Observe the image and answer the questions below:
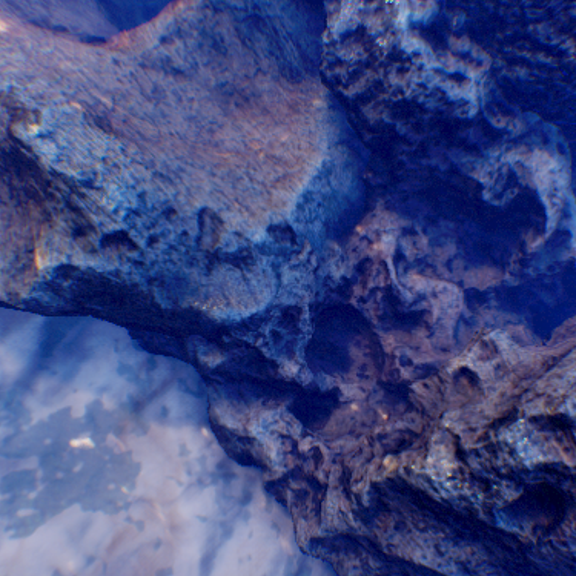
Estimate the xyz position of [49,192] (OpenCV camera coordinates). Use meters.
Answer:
(-1.73, -0.68, 3.73)

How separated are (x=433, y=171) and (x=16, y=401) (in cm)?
432

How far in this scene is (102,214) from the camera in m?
3.69

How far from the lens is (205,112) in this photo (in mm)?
4826

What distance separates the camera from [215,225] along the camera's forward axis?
4023 millimetres

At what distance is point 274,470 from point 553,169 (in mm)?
3600

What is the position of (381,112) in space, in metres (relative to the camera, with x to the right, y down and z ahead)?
(0.78, -1.43, 4.14)

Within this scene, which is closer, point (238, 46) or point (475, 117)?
point (475, 117)

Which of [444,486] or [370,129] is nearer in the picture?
[444,486]

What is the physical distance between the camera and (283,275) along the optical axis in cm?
425

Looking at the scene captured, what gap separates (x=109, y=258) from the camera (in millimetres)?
3714

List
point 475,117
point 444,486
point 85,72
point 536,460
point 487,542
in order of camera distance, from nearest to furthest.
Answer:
point 536,460 → point 444,486 → point 487,542 → point 475,117 → point 85,72

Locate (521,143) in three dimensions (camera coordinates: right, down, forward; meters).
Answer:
(2.04, -1.24, 4.29)

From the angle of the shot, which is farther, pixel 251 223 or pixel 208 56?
pixel 208 56

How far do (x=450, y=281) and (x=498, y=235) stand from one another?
2.22 feet

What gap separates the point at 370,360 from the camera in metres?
4.72

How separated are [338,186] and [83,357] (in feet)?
9.76

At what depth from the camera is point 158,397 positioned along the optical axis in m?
4.83

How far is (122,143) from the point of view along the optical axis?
391cm

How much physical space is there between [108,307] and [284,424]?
1820 mm

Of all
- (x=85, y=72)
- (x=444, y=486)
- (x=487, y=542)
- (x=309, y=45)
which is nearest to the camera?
(x=444, y=486)

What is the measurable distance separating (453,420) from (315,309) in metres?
1.78

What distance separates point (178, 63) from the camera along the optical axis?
484 centimetres
